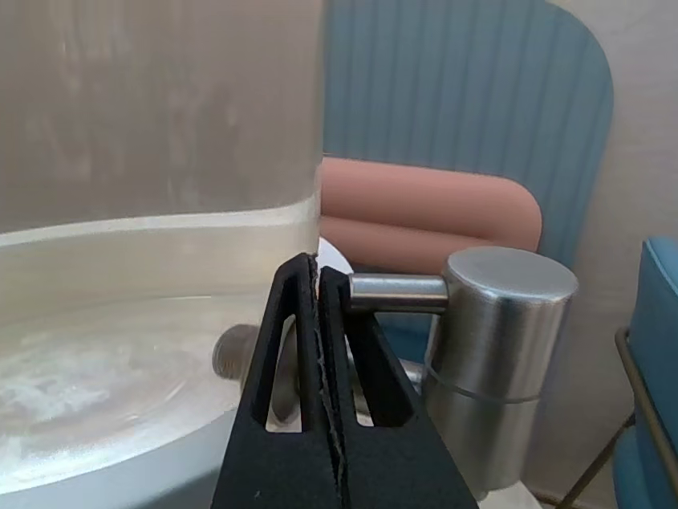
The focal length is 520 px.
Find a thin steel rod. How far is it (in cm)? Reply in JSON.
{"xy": [398, 292], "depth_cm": 12.5}
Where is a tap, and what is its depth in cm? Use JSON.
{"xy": [499, 362], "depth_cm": 11.6}
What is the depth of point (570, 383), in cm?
114.0
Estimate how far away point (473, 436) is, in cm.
12.3
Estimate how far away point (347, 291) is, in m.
0.123
